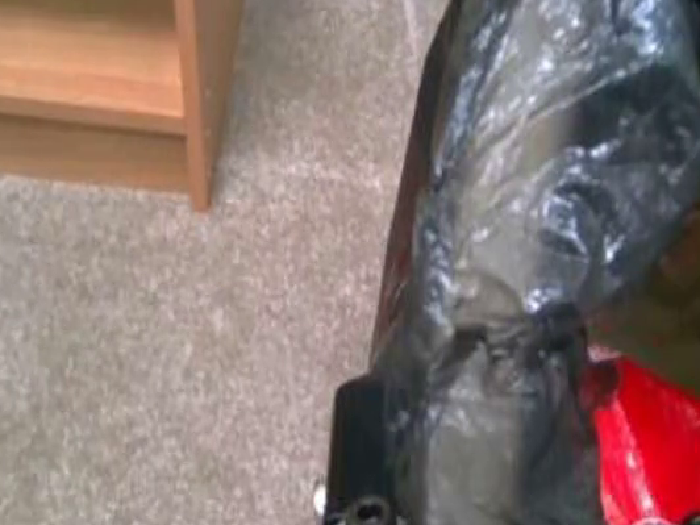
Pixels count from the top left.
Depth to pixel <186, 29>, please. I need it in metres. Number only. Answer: 0.449
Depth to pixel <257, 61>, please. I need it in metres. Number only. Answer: 0.643
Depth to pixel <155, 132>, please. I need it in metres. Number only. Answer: 0.506
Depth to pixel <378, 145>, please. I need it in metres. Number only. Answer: 0.589
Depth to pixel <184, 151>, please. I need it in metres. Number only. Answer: 0.520
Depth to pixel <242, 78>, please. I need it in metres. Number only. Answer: 0.628
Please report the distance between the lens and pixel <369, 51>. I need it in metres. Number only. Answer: 0.666
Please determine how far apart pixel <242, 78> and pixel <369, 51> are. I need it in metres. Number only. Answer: 0.129
